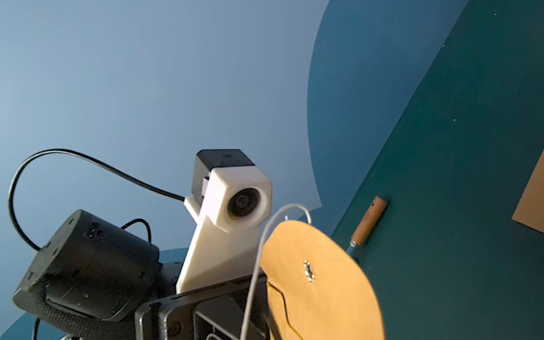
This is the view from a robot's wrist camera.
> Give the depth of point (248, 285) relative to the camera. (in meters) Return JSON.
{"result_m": 0.247}
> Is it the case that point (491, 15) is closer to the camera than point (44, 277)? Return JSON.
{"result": false}
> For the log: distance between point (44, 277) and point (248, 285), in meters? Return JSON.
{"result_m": 0.122}
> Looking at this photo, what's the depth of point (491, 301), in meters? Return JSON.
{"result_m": 0.374}
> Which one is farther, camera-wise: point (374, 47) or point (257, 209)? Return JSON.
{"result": "point (374, 47)"}
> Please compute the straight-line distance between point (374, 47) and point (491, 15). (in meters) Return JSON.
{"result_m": 0.206}
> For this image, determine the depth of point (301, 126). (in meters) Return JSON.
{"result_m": 0.720}
